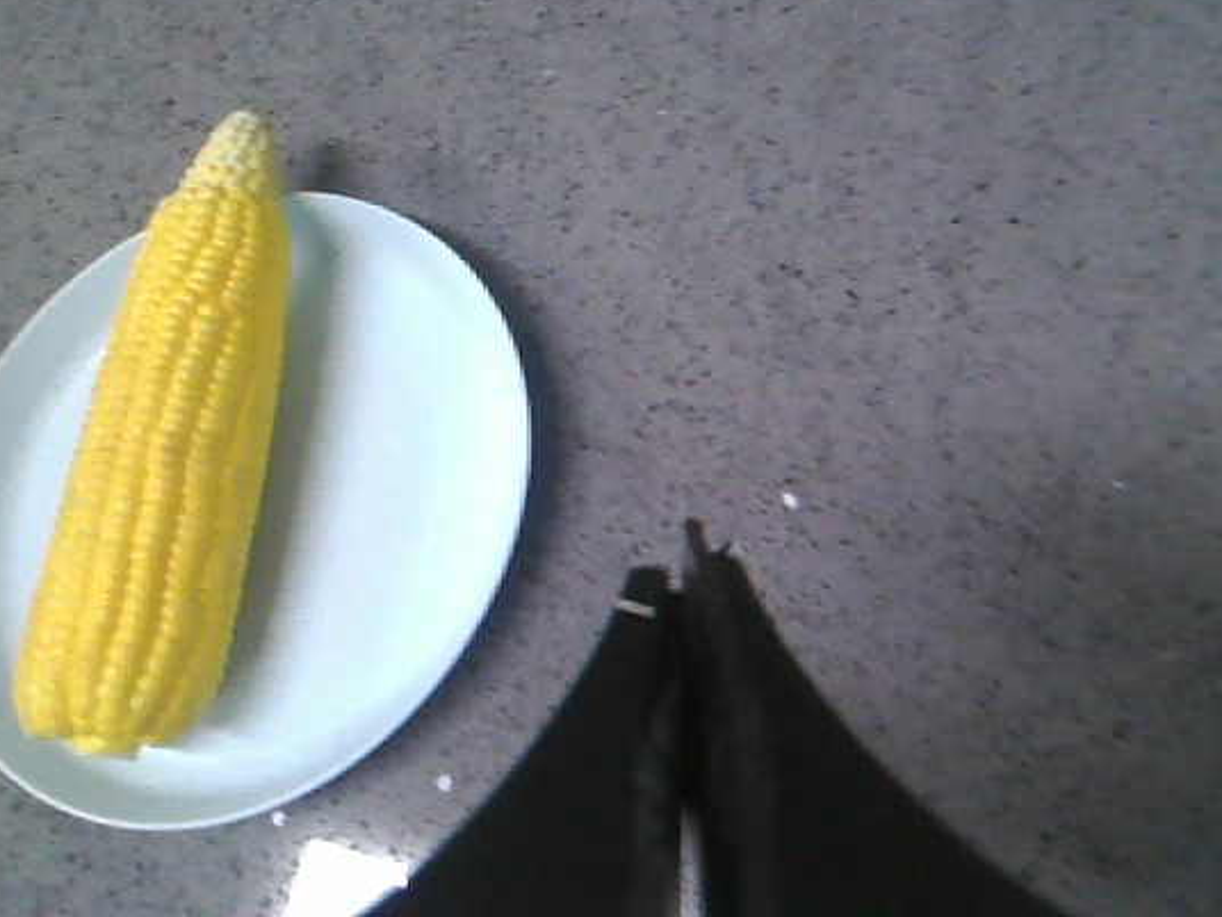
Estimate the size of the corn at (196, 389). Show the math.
Real span ≈ 17.7 cm
Edge pixels: (96, 750), (269, 128)
Span in the image = √((269 - 96)² + (750 - 128)²) = 646 px
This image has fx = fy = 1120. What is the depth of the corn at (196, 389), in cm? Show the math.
Distance = focal length · real span / span in the image = 1120 · 17.7 / 646 = 30.7 cm
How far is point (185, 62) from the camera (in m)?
0.406
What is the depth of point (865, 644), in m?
0.289
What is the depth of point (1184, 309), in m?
0.303
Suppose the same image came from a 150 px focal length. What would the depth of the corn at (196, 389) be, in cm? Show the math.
Distance = focal length · real span / span in the image = 150 · 17.7 / 646 = 4.1 cm
